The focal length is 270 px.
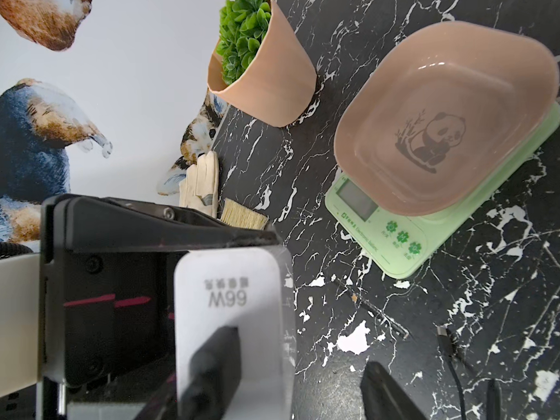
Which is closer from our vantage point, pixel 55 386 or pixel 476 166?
pixel 55 386

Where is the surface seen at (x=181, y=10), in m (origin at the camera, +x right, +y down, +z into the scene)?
(-0.196, -0.371, 0.562)

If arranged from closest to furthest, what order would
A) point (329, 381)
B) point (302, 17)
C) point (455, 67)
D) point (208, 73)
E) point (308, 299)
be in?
point (455, 67) → point (329, 381) → point (308, 299) → point (208, 73) → point (302, 17)

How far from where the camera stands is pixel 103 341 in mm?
110

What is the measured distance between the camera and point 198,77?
2.036ft

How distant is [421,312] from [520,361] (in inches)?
2.85

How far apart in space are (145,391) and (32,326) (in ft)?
0.170

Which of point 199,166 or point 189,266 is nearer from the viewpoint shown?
point 189,266

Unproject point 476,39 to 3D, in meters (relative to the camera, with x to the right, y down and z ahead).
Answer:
(0.158, -0.127, 0.224)

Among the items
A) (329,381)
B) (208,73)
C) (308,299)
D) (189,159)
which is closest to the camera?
(329,381)

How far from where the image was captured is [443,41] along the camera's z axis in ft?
0.801

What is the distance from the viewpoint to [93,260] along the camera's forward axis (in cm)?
11.0

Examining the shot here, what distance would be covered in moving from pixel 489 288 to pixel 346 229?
134mm

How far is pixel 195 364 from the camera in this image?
0.062m

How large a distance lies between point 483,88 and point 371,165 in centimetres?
10.4

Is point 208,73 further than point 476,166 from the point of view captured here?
Yes

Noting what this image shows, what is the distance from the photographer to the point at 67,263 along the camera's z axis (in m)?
0.103

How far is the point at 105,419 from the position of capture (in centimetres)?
9.5

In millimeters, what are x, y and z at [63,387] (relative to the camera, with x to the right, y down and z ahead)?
(-81, 62, 100)

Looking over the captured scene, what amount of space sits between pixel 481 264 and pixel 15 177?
70.0 cm

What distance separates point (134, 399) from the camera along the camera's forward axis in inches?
3.88

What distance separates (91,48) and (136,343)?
56.4cm

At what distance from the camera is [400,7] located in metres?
0.367
